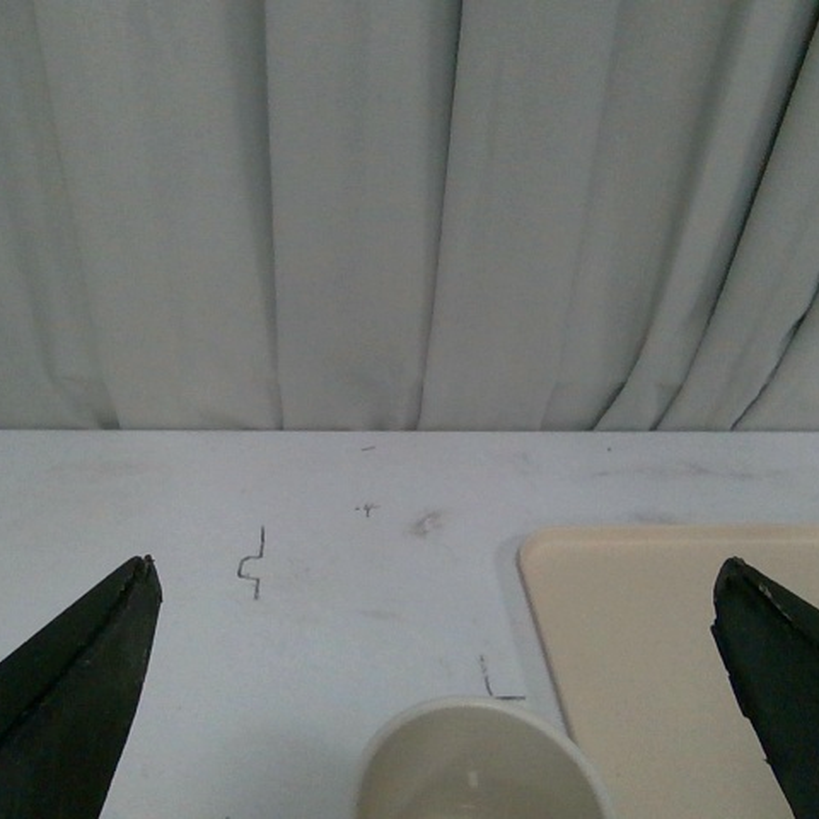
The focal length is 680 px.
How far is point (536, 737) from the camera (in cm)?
27.6
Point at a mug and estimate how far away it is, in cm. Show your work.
Position in the image: (458, 758)
Edge pixels: (365, 758), (584, 758)
Span in the image = 584 - 365 = 219 px
Actual span ~ 8.6 cm
Distance from the camera = focal length * actual span / span in the image = 680 * 8.6 / 219 = 26.7 cm
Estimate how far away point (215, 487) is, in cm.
54.2
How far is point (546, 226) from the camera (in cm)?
48.3
